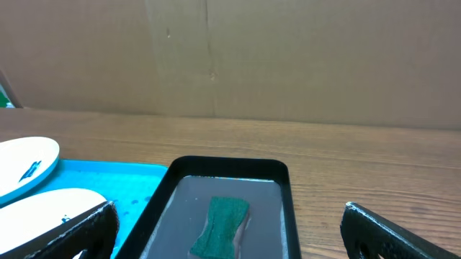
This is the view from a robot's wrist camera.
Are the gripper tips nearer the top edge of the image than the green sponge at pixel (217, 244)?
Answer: Yes.
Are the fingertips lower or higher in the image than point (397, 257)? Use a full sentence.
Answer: In the image, the fingertips appear higher than point (397, 257).
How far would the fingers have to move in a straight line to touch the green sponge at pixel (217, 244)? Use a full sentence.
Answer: The gap between the jaw tips and the green sponge at pixel (217, 244) is about 19.5 cm.
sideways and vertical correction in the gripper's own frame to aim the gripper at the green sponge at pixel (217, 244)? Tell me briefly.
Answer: You'd move 1.3 cm left and 15.8 cm down.
